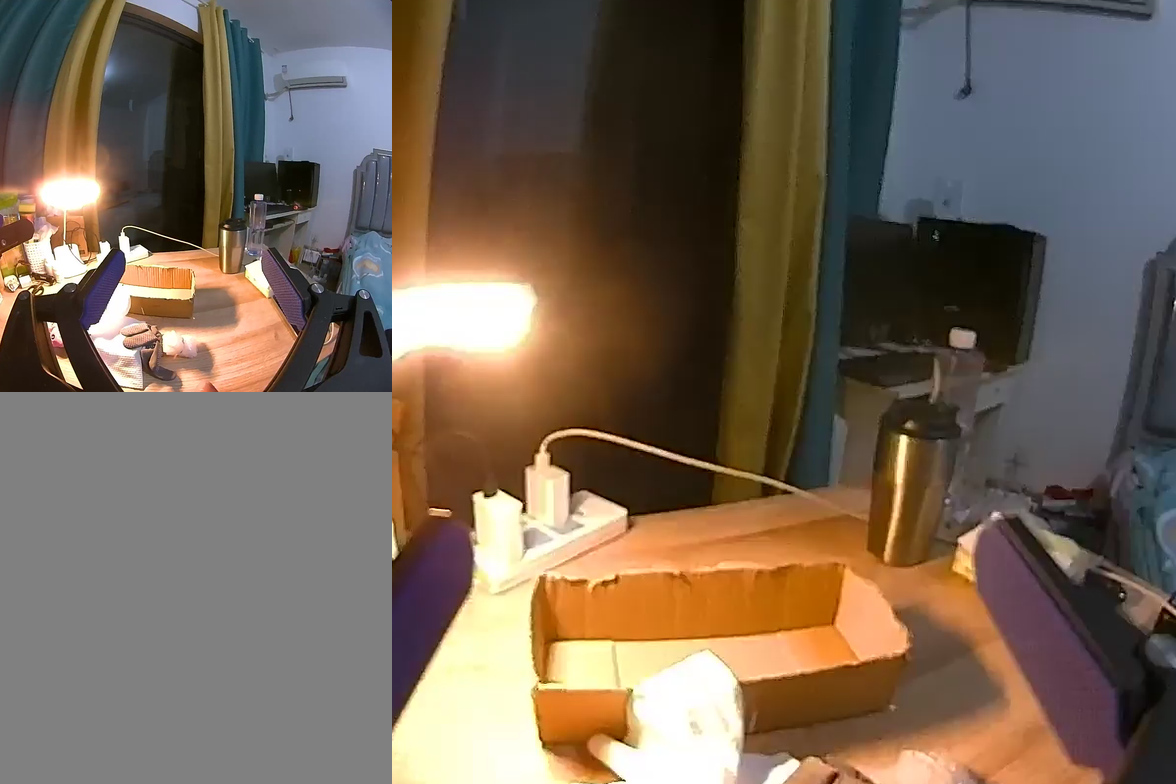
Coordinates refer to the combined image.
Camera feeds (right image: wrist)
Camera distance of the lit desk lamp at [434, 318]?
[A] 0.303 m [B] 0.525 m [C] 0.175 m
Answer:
A
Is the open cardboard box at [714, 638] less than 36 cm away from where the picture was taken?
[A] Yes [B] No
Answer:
B
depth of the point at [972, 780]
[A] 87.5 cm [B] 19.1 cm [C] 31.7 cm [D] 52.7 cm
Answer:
C
